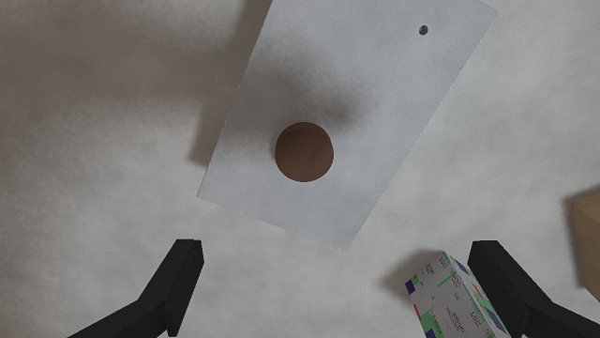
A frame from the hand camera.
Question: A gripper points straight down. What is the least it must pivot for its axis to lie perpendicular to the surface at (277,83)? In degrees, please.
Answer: 0

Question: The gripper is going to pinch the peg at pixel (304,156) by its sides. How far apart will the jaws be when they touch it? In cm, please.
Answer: 3

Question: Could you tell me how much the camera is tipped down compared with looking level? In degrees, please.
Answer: 64

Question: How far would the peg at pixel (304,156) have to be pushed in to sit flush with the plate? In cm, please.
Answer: 1

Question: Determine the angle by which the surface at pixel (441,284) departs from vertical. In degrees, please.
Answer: 0

